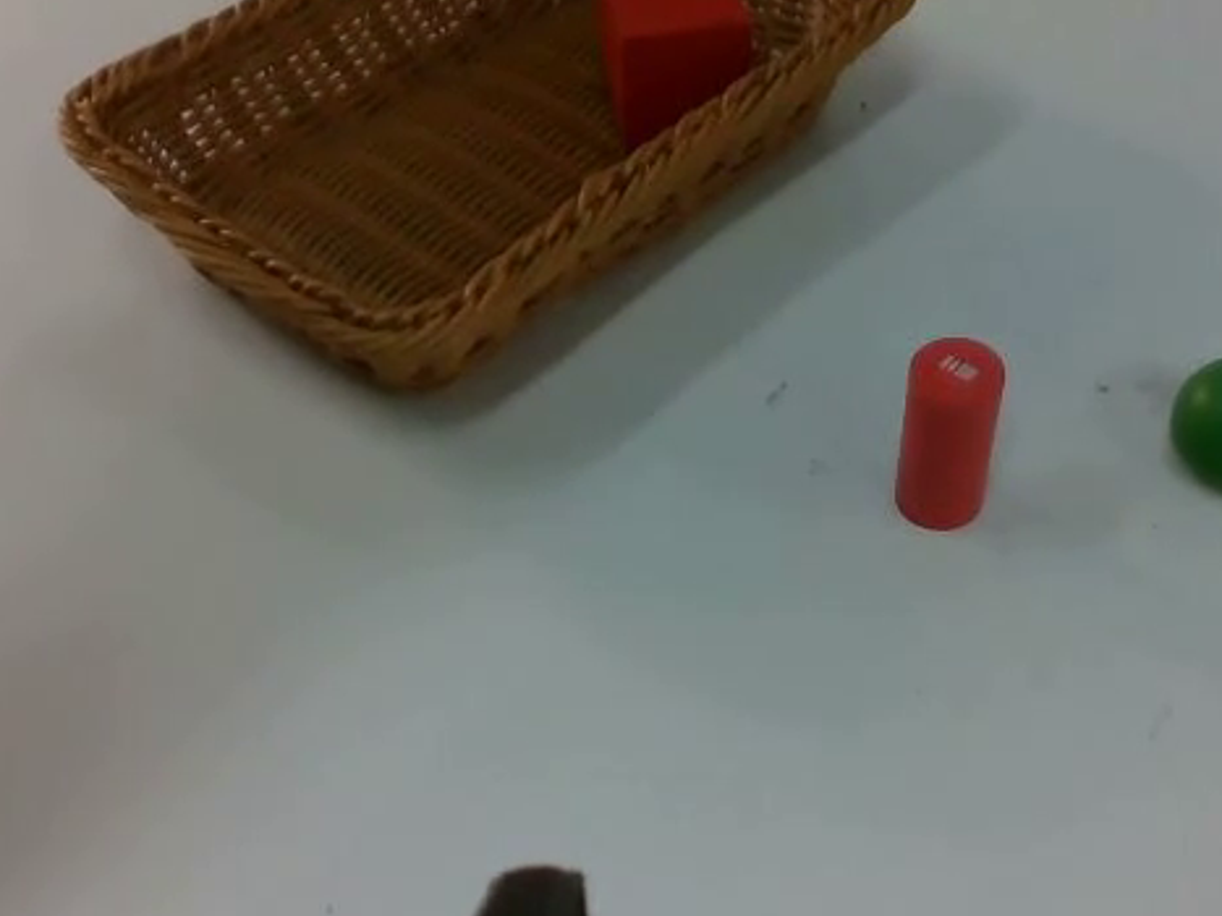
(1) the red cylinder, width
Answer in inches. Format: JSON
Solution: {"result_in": 1.1}
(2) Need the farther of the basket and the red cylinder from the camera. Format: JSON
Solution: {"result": "basket"}
